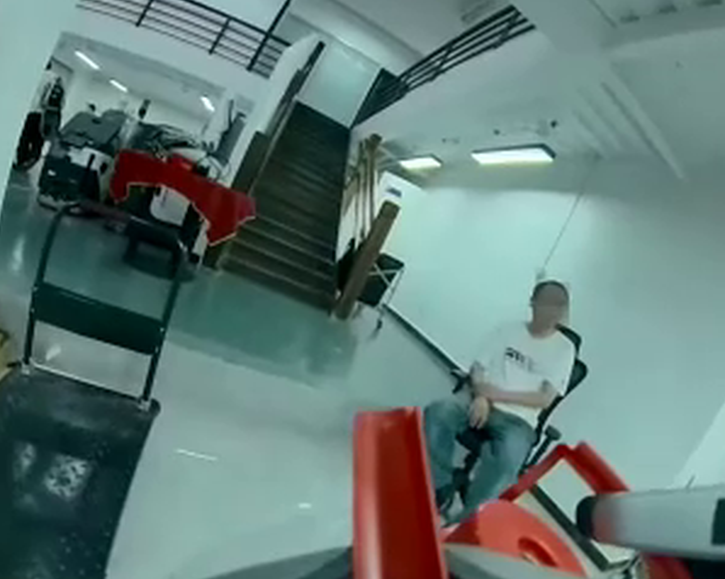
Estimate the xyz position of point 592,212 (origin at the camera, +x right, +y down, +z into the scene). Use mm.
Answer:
(1976, -743, 2896)

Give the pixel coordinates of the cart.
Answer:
[25, 475]

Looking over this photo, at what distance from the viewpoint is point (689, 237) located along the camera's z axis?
200.6 cm

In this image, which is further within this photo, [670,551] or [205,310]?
[205,310]

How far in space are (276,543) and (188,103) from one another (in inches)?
341.59

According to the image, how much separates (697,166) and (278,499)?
3446 mm

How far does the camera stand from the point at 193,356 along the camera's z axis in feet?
5.56

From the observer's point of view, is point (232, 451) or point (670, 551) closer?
point (670, 551)

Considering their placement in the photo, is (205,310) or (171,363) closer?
(171,363)

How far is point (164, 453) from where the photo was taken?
132.4 cm

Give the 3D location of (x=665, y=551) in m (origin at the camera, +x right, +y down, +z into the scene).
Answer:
(0.131, 0.107, 0.100)

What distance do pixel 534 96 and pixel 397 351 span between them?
8.229ft

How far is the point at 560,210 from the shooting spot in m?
3.27

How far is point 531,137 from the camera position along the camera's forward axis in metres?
3.54

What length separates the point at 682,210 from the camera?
2.12 meters

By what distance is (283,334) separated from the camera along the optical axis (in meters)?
2.54

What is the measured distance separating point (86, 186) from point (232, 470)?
3.14 m

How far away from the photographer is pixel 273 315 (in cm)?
287.3
